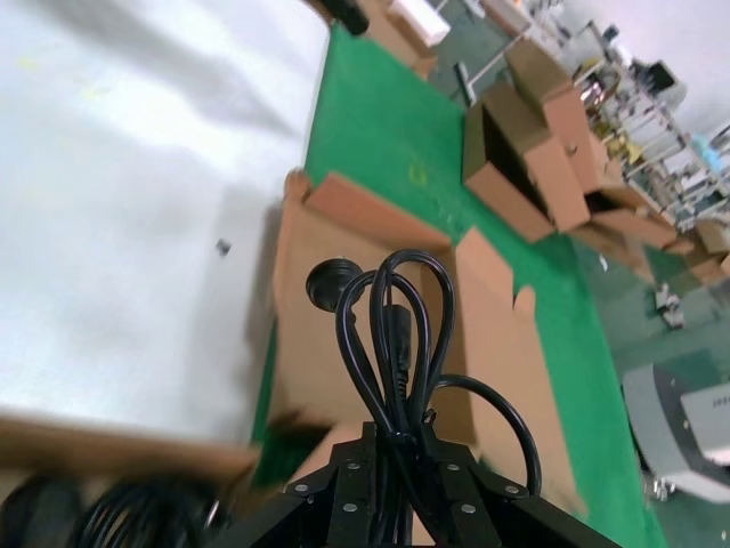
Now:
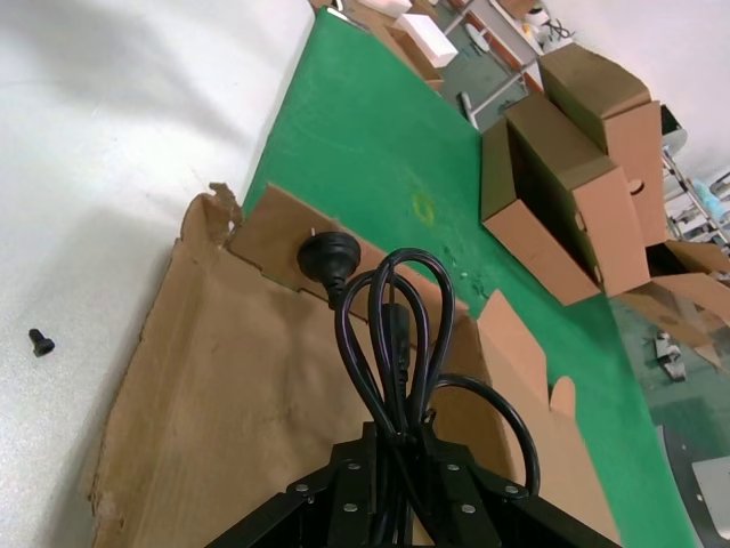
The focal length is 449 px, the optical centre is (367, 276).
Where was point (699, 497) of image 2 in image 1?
[686, 423]
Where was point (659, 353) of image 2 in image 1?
[658, 304]
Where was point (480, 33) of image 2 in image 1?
[475, 1]
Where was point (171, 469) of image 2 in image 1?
[291, 308]
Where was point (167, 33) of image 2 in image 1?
[242, 67]
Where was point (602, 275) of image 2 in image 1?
[553, 216]
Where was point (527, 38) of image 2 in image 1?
[517, 7]
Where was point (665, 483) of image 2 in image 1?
[604, 365]
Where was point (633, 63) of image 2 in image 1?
[629, 20]
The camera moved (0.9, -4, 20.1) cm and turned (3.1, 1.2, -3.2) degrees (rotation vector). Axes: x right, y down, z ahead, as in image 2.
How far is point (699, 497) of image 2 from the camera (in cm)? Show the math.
In image 1: (686, 423)
Lens distortion: small
Without the rotation = (686, 423) rotated by (-3.1, -1.2, 3.2) degrees = (669, 466)
Parallax in y = 466 − 497 = -31 px
Pixels from centre = 466 − 276 = 190 px
Depth = (focal length × move down − pixels from centre × move ahead) / parallax = (449 × (-4) − 190 × 20.1) / (-31) = (-1796 − 3819) / (-31) = -5615 / (-31) = 181.1 cm
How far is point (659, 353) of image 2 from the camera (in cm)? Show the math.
In image 1: (658, 304)
Lens distortion: small
Without the rotation = (658, 304) rotated by (-3.1, -1.2, 3.2) degrees = (644, 344)
Parallax in x = 644 − 659 = -15 px
Pixels from centre = 644 − 367 = 277 px
Depth = (focal length × move right − pixels from centre × move ahead) / parallax = (449 × 0.9 − 277 × 20.1) / (-15) = (404.1 − 5567.7) / (-15) = -5163.6 / (-15) = 344.2 cm
